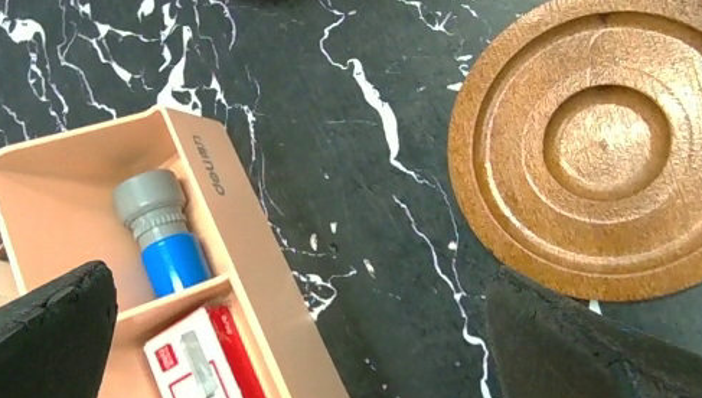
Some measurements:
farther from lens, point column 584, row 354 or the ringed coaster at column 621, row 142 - The ringed coaster at column 621, row 142
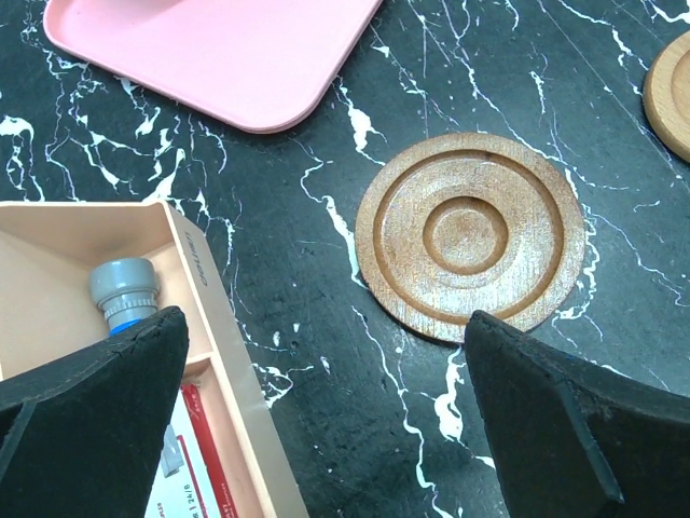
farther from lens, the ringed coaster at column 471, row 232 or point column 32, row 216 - The ringed coaster at column 471, row 232
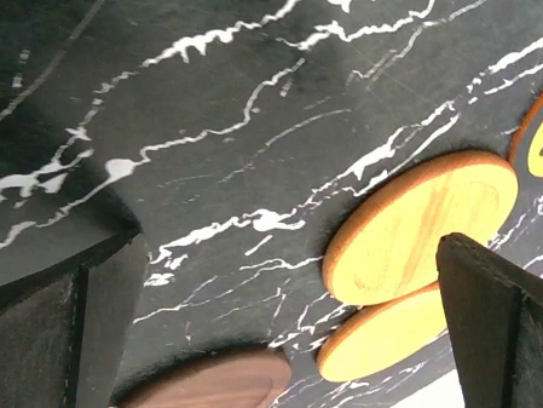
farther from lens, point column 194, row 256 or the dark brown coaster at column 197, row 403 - The dark brown coaster at column 197, row 403
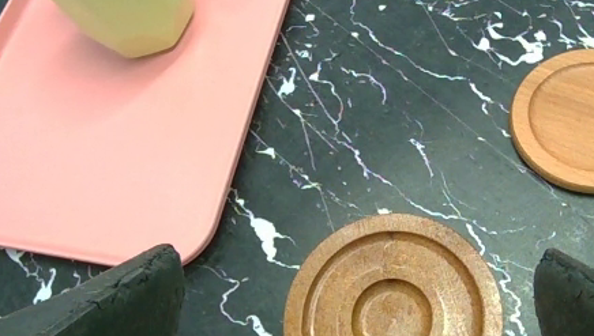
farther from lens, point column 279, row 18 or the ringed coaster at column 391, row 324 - Point column 279, row 18
